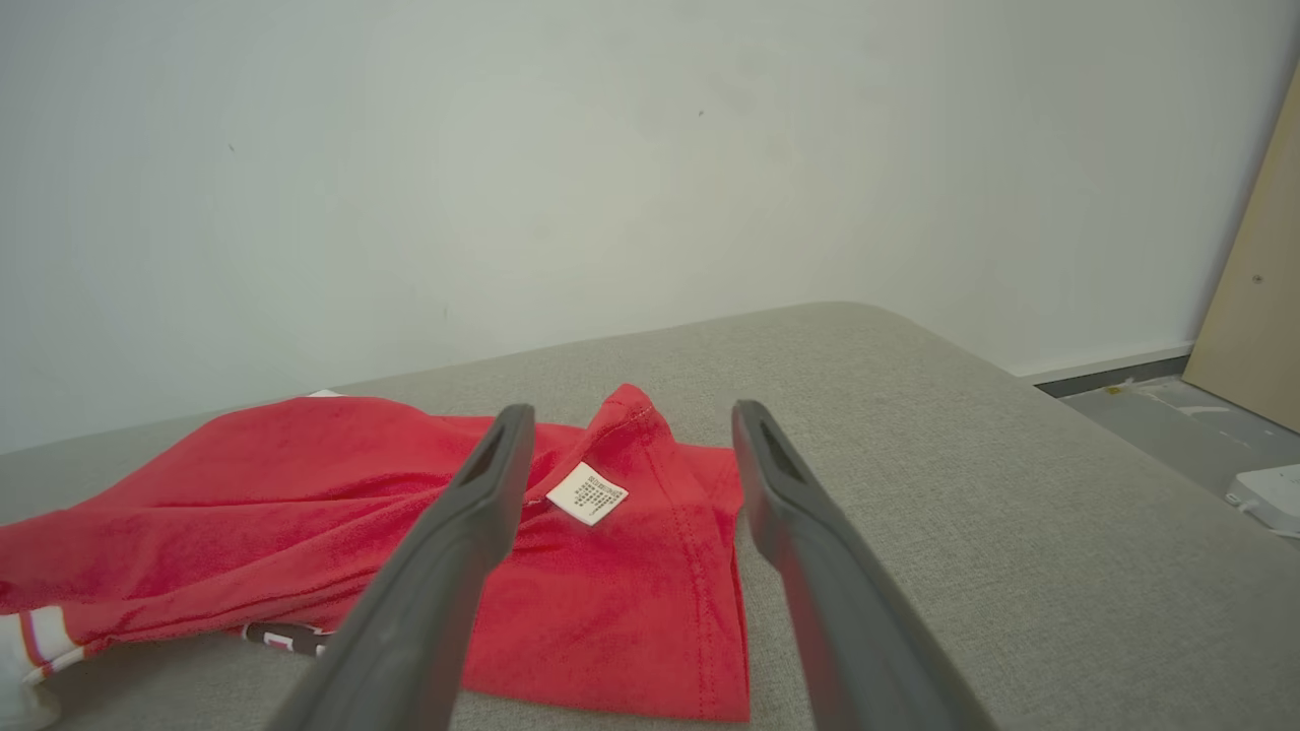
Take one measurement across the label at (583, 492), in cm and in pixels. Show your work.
Physical span: about 2.9 cm
Edges: (563, 479), (610, 511)
Span in pixels = sqrt((610 - 563)^2 + (511 - 479)^2) = 57 px
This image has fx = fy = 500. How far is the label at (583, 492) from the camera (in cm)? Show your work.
Distance = focal length * physical span / span in pixels = 500 * 2.9 / 57 = 25.4 cm
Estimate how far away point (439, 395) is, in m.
0.406
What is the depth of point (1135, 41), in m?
0.625
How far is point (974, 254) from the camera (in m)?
0.729
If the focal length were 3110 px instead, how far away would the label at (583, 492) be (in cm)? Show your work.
Distance = focal length * physical span / span in pixels = 3110 * 2.9 / 57 = 158.2 cm
